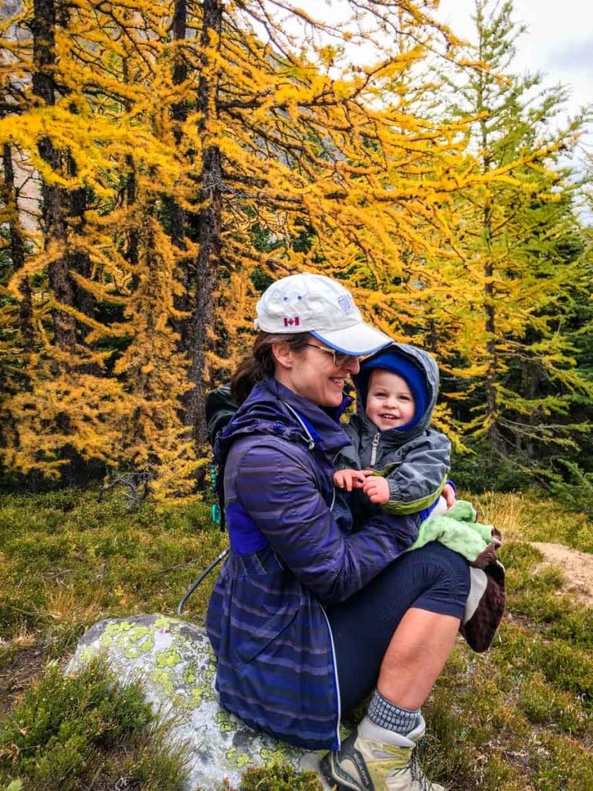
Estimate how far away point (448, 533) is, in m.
2.236
